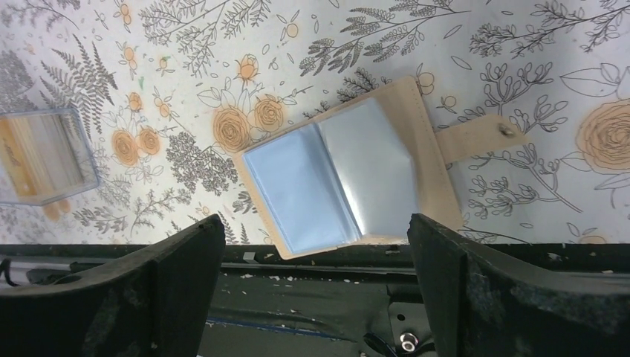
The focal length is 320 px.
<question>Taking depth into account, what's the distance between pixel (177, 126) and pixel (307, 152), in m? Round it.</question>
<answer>Close to 0.14m.</answer>
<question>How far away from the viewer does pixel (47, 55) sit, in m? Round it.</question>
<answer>I'd say 0.35m.</answer>
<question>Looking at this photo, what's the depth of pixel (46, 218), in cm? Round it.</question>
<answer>46cm, roughly.</answer>
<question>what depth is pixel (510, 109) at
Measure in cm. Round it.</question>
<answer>Looks like 19cm.</answer>
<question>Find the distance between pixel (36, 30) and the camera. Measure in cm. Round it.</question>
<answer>I'd say 34cm.</answer>
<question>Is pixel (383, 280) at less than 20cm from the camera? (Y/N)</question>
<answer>N</answer>
